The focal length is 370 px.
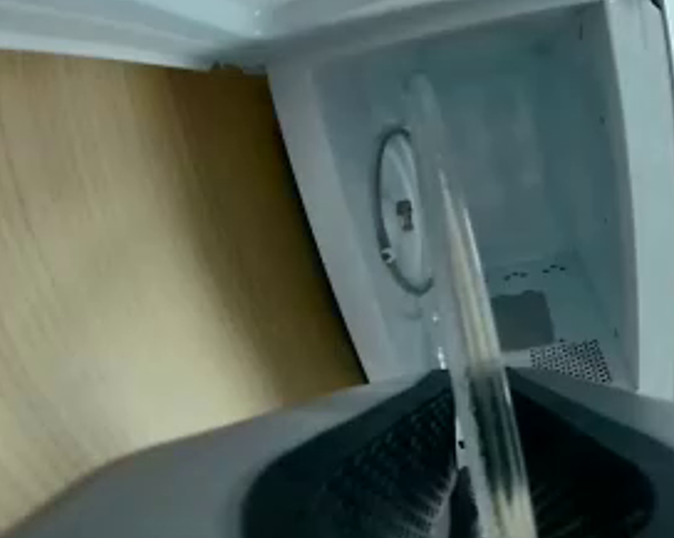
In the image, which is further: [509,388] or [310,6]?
[310,6]

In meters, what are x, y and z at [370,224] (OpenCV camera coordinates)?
(0.023, -0.032, 0.272)

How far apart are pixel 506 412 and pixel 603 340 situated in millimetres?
257

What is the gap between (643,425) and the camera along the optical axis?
0.199ft

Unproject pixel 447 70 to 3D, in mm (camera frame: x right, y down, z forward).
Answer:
(118, -228, 377)

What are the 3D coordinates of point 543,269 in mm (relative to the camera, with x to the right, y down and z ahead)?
(254, 7, 420)

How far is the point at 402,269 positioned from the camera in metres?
0.325

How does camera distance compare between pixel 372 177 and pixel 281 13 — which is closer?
pixel 281 13

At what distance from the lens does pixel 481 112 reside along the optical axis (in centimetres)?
38.8

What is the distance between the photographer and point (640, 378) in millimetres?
208

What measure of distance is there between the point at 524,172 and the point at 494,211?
6.4 centimetres

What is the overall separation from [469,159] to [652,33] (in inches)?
11.98

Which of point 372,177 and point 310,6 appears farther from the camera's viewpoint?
point 372,177

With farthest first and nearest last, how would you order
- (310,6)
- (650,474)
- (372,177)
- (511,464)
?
(372,177) → (310,6) → (511,464) → (650,474)

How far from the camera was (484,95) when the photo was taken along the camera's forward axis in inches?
14.86

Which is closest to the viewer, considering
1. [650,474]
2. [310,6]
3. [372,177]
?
[650,474]

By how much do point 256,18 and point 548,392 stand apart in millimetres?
177

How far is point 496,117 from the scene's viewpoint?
38.4 cm

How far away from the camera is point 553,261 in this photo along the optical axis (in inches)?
16.41

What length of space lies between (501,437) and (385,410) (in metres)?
0.036

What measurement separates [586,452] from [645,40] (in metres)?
0.191

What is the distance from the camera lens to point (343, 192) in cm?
22.4

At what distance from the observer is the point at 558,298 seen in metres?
0.358
